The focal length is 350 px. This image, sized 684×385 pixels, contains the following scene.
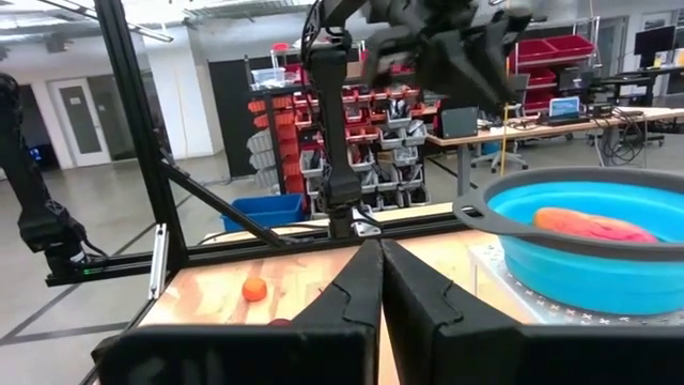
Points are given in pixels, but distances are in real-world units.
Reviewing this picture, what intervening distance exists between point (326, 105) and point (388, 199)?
190.1cm

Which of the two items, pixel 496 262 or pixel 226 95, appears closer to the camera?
pixel 496 262

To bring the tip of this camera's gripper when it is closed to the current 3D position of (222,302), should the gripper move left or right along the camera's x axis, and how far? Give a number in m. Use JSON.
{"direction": "left", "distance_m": 0.223}

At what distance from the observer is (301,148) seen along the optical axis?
2763 mm

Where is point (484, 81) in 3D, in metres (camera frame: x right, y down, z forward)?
(0.130, -0.103, 0.319)

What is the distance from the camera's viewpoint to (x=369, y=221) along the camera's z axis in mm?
794

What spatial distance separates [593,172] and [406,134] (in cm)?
202.0

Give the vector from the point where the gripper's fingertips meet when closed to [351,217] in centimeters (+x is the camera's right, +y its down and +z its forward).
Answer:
(0.6, 3.4, 66.6)

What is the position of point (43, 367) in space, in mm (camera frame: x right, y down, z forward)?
(-1538, 888, 1768)

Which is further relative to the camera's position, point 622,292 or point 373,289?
point 622,292

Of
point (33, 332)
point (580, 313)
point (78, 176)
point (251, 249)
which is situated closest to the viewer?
point (580, 313)

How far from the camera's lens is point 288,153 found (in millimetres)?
2813

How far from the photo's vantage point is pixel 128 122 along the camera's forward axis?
659 millimetres

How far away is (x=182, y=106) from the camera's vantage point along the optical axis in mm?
4896

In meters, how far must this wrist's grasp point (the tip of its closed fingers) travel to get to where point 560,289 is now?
0.235

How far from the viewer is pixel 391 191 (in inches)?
98.35

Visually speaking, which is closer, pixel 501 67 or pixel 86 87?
pixel 501 67

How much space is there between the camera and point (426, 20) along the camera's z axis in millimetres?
327

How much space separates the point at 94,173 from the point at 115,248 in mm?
2980

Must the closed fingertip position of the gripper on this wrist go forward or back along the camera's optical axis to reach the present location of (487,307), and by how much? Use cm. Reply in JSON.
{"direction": "back", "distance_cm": 4.5}

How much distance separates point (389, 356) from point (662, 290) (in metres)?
0.298

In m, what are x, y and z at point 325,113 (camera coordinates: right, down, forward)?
(-0.035, -0.155, 0.672)

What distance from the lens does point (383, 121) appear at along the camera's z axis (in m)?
2.369

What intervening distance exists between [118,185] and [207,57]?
2.075 m

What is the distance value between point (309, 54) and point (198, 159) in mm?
5010

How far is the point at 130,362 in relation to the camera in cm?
3.6

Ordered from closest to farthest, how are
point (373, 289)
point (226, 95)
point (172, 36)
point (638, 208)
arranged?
point (373, 289) → point (638, 208) → point (226, 95) → point (172, 36)
